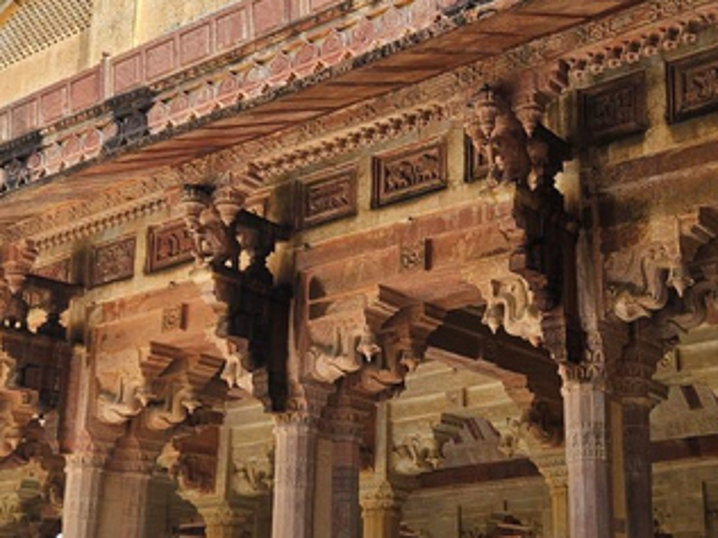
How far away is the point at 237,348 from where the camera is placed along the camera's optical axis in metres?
8.97

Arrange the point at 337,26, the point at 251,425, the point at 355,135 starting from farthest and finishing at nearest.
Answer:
the point at 251,425
the point at 355,135
the point at 337,26

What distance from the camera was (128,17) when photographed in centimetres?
1115

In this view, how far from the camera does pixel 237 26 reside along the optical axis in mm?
8194

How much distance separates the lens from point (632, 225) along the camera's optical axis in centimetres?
752

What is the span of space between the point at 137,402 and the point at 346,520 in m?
2.24

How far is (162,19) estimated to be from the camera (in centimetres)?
1088

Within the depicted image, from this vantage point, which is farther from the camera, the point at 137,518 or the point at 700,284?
the point at 137,518

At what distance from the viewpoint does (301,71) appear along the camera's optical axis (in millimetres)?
7340

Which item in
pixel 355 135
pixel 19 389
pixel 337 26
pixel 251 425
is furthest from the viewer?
pixel 251 425

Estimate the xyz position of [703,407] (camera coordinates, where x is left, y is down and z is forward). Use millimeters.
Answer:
(-4057, 1644, 14189)

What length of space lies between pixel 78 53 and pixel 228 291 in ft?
12.3

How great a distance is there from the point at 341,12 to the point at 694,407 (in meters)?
8.77

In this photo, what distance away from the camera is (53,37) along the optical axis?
12.0m

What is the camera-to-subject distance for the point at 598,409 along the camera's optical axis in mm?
7415

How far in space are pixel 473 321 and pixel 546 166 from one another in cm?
289

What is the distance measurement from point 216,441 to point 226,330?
7.27 metres

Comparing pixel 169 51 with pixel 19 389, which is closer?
pixel 169 51

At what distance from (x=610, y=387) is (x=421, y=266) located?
1.63m

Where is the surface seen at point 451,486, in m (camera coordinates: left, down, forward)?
(-1.39, 3.27, 18.48)

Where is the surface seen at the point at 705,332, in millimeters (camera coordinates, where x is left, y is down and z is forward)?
(-3287, 608, 11409)

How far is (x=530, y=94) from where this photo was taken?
7286 mm
